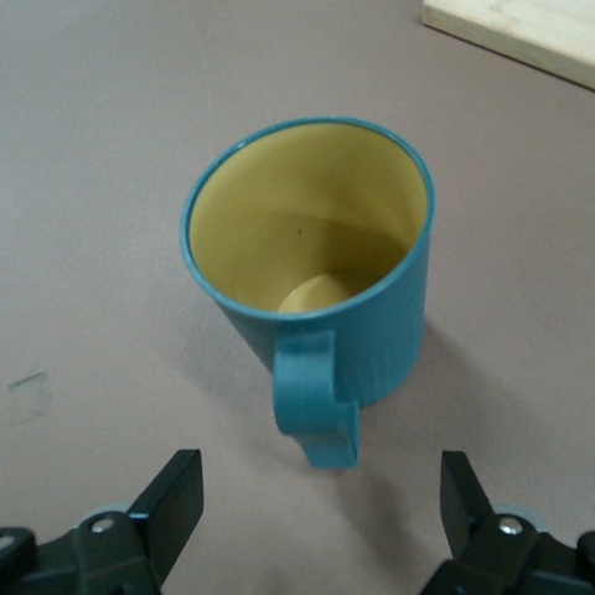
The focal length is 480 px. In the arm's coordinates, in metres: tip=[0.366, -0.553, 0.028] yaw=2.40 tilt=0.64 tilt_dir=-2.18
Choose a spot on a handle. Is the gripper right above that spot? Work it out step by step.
Handle: at (312, 397)
Where the gripper would land: (336, 502)
Offset right in the image ≈ 0.006 m, after correcting for the viewing angle (in raw pixels, the point is left of the landing spot)
Offset up in the image ≈ 0.015 m
Image right, in the arm's axes = (cos(yaw), sin(yaw)) = (cos(2.40), sin(2.40)) = (-0.737, 0.675)
Image up, in the arm's axes = (-sin(yaw), cos(yaw)) = (-0.675, -0.737)
Move = offset right × image right + offset up × image up = 0.006 × (-0.737, 0.675) + 0.015 × (-0.675, -0.737) = (-0.015, -0.007) m
Target = tip + move = (0.366, -0.553) + (-0.015, -0.007) = (0.351, -0.560) m
Distance to move = √((-0.015)² + (-0.007)²) = 0.017 m
Lined up (within 0.02 m)? 0.017 < 0.02, so yes
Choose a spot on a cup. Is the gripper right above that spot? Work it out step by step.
Cup: at (324, 265)
Where the gripper would land: (336, 502)
Offset right in the image ≈ -0.004 m
Offset up in the image ≈ 0.108 m
Image right, in the arm's axes = (cos(yaw), sin(yaw)) = (cos(2.40), sin(2.40)) = (-0.737, 0.675)
Image up, in the arm's axes = (-sin(yaw), cos(yaw)) = (-0.675, -0.737)
Move = offset right × image right + offset up × image up = -0.004 × (-0.737, 0.675) + 0.108 × (-0.675, -0.737) = (-0.070, -0.082) m
Target = tip + move = (0.366, -0.553) + (-0.070, -0.082) = (0.296, -0.635) m
Distance to move = √((-0.070)² + (-0.082)²) = 0.108 m
Lined up (within 0.02 m)? 0.108 ≥ 0.02, so no
